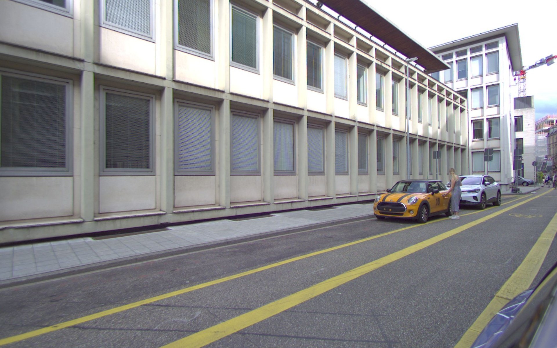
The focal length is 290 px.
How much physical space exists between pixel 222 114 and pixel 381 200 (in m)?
6.14

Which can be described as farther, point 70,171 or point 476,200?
point 476,200

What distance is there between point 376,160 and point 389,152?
2.00 metres

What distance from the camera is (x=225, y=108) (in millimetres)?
9481

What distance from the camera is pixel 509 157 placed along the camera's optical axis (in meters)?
27.9

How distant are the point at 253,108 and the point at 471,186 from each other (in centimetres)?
1077

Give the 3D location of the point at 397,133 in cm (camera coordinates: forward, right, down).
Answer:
(1797, 762, -224)

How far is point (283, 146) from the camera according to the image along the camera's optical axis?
11.7m

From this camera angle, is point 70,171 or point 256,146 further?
point 256,146

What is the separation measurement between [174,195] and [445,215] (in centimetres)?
989

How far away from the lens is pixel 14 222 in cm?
623

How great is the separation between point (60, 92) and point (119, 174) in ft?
8.75

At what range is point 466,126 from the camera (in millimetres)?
27906

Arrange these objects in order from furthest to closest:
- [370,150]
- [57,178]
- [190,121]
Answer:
[370,150]
[190,121]
[57,178]

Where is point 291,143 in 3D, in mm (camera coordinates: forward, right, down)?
(12066, 702, -1117)

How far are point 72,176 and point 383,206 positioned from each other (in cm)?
910

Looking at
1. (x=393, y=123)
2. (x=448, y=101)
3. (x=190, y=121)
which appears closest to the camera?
(x=190, y=121)

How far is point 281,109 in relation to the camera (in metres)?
11.2

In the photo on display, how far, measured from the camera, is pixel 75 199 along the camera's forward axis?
7002 mm

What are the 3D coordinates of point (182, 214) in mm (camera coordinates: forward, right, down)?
(8417, -2697, 1226)

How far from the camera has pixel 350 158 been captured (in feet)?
48.8

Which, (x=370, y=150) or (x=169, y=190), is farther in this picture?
(x=370, y=150)

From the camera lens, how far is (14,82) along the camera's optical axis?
708 cm
